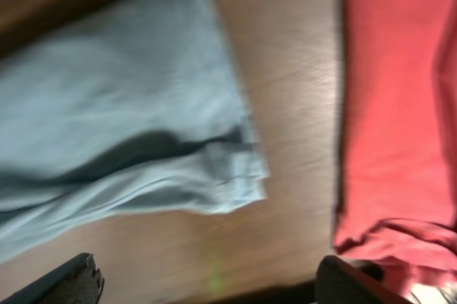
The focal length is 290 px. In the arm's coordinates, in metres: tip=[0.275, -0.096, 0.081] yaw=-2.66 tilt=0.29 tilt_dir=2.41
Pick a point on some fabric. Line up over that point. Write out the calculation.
Fabric: at (95, 130)
Where the gripper would land: (190, 117)
Error right in the image ≈ -0.055 m
Error up in the image ≈ -0.008 m
Image right, in the arm's axes = (cos(yaw), sin(yaw)) = (cos(-2.66), sin(-2.66)) = (-0.886, -0.463)
Image up, in the arm's axes = (-sin(yaw), cos(yaw)) = (0.463, -0.886)
Move = error right × image right + error up × image up = -0.055 × (-0.886, -0.463) + (-0.008) × (0.463, -0.886) = (0.045, 0.033) m
Goal = tip + move = (0.275, -0.096) + (0.045, 0.033) = (0.320, -0.063) m
Length of the move = √(0.045² + 0.033²) = 0.056 m
Lined up already (within 0.02 m)? 0.056 ≥ 0.02, so no
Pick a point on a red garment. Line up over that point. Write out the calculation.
Red garment: at (419, 220)
Where the gripper would land: (190, 117)
Error right in the image ≈ 0.176 m
Error up in the image ≈ -0.095 m
Image right, in the arm's axes = (cos(yaw), sin(yaw)) = (cos(-2.66), sin(-2.66)) = (-0.886, -0.463)
Image up, in the arm's axes = (-sin(yaw), cos(yaw)) = (0.463, -0.886)
Move = error right × image right + error up × image up = 0.176 × (-0.886, -0.463) + (-0.095) × (0.463, -0.886) = (-0.200, 0.003) m
Goal = tip + move = (0.275, -0.096) + (-0.200, 0.003) = (0.075, -0.093) m
Length of the move = √((-0.200)² + 0.003²) = 0.200 m
Lined up already (within 0.02 m)? 0.200 ≥ 0.02, so no
